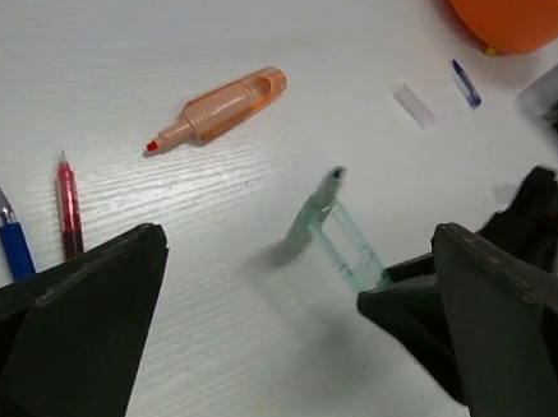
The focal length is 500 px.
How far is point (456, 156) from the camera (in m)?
0.436
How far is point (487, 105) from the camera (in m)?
0.483
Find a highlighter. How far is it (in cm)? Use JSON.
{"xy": [216, 112], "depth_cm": 32.4}
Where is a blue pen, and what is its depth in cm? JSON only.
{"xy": [14, 246], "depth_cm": 24.8}
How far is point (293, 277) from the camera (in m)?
0.321
